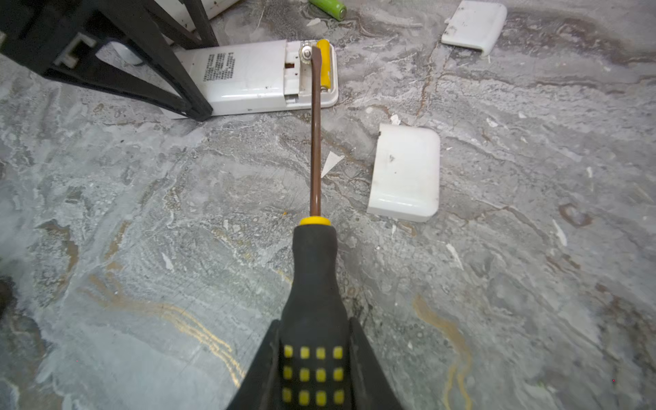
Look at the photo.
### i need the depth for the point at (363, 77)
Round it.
About 17 cm

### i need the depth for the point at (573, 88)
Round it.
About 15 cm

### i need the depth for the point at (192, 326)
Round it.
About 12 cm

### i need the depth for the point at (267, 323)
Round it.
About 12 cm

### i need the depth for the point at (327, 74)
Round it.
About 15 cm

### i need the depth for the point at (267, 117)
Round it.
About 16 cm

